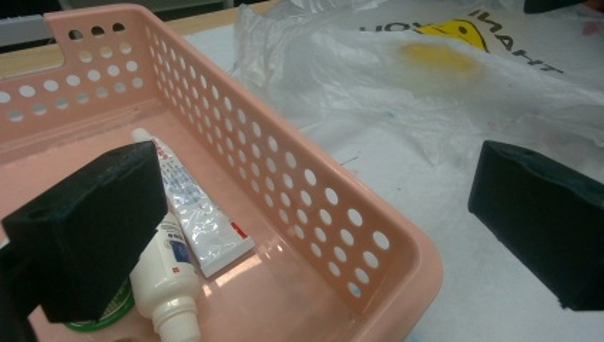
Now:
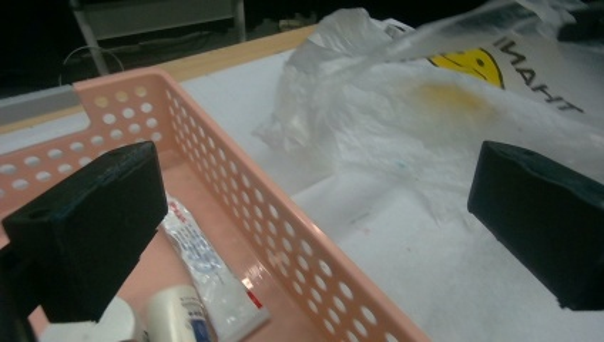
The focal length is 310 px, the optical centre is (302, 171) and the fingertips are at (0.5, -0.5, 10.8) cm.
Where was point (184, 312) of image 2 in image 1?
[163, 234]
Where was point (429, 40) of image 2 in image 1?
out of view
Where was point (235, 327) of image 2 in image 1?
[219, 254]
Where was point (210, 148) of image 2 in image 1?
[202, 91]
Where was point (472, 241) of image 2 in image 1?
[463, 182]
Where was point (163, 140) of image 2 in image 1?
[144, 86]
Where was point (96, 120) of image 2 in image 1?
[70, 57]
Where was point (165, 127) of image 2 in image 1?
[147, 72]
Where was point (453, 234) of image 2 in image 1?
[444, 176]
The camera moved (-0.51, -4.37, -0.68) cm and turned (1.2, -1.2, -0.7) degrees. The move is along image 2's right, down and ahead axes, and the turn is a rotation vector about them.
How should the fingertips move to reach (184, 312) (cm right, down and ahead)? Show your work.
Match in image 1: (163, 234)
Lens distortion: small
Without the rotation = (163, 234) rotated by (-1.2, 1.2, 0.7) degrees = (169, 239)
Parallax in y = 239 - 312 = -73 px
Pixels from centre = 239 - 171 = 68 px
Depth = (focal length * move down - pixels from centre * move ahead) / parallax = (310 * (-4.37) - 68 * (-0.68)) / (-73) = (-1354.7 - (-46.24)) / (-73) = -1308.46 / (-73) = 17.9 cm
Right of the camera = (x - centre x) * depth / focal length = (184 - 302) * 17.9 / 310 = -6.8 cm
Down from the camera = (y - centre y) * depth / focal length = (312 - 171) * 17.9 / 310 = 8.1 cm
From the fingertips = (right, down, depth) - fingertips = (-6.8, 8.1, 17.9) - (0.5, -0.5, 10.8) = (-7.3, 8.6, 7.1) cm
If I closed now, would that point be between the fingertips? no
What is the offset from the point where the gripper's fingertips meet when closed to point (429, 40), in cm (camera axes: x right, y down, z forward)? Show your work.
Match in image 1: out of view, so can't triangulate
Estimated depth: about 25.0 cm
Right of the camera = (x - centre x) * depth / focal length = (429 - 302) * 25.0 / 310 = 10.2 cm
Down from the camera = (y - centre y) * depth / focal length = (40 - 171) * 25.0 / 310 = -10.6 cm
From the fingertips = (right, down, depth) - fingertips = (10.2, -10.6, 25.0) - (0.5, -0.5, 10.8) = (9.7, -10.1, 14.2) cm
If I closed now, would that point be between the fingertips? no
